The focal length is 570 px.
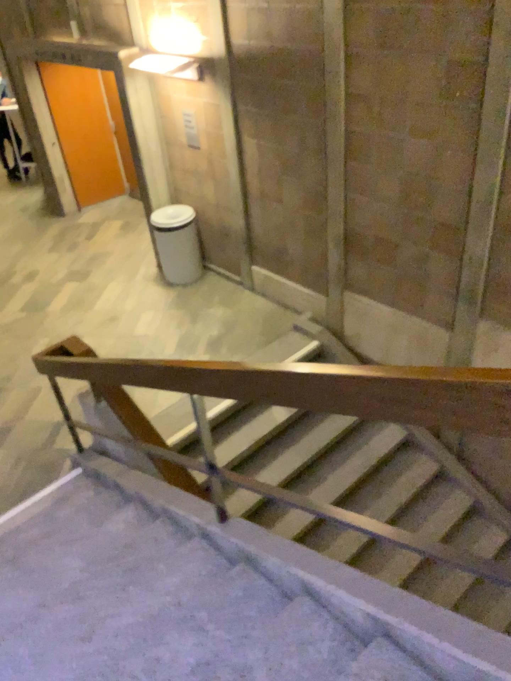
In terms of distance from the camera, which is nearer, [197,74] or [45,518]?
[45,518]

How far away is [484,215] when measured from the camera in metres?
3.59

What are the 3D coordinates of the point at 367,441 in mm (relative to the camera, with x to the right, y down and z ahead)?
(915, 879, 4617)

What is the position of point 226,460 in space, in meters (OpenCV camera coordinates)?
(-0.21, 0.93, 4.19)

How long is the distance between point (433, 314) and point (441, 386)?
3.41 meters

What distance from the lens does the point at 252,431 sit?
448 centimetres

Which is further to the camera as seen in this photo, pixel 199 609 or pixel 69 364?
pixel 69 364

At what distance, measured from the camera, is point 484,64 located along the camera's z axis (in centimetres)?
321

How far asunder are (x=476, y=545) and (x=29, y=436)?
3.46 meters

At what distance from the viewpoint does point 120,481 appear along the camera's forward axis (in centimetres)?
347

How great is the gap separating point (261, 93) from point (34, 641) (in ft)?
13.3

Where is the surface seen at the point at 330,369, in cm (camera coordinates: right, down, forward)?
(17, 8, 132)

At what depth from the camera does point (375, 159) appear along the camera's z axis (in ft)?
13.4

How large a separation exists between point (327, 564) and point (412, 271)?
283 centimetres

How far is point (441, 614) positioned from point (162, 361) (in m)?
1.23

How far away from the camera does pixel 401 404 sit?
1146 mm

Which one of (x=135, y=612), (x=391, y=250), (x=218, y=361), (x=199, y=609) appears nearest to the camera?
(x=218, y=361)

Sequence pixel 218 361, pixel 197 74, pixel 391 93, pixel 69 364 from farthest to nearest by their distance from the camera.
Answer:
pixel 197 74, pixel 391 93, pixel 69 364, pixel 218 361

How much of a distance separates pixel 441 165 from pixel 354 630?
2.92 metres

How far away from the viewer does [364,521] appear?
5.34 feet

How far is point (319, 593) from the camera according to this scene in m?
1.85

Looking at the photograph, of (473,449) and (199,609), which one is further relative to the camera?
(473,449)

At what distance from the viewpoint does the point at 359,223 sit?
4.48 m
